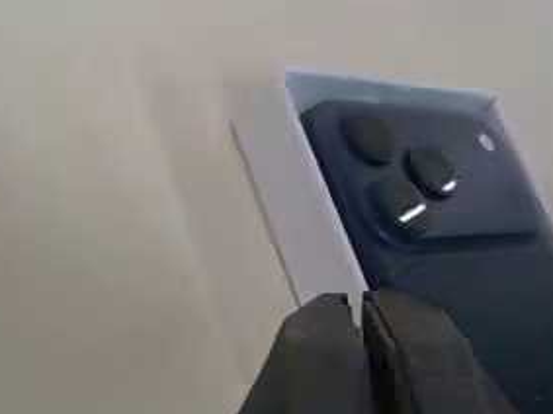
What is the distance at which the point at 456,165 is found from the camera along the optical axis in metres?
0.219

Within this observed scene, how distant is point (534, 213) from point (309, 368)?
178mm

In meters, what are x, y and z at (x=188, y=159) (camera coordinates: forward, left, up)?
(0.199, 0.022, 0.012)

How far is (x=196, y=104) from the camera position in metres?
0.211

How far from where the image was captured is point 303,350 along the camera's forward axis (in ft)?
0.252

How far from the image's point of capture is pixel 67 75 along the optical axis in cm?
19.2

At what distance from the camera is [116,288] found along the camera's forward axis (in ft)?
0.546

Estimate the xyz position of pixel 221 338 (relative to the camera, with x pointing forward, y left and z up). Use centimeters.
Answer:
(17.4, 1.2, -3.0)

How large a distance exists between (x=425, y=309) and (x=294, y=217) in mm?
104

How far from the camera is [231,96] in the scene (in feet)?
0.720

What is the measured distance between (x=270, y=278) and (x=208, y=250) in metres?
0.018

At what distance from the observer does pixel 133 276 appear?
171 millimetres

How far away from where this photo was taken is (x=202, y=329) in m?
0.173

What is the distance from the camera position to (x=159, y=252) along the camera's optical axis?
7.01 inches

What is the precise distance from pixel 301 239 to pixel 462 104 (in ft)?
0.272

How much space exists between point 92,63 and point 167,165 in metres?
0.033

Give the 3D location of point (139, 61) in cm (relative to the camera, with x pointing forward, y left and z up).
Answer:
(20.8, 3.6, 3.9)
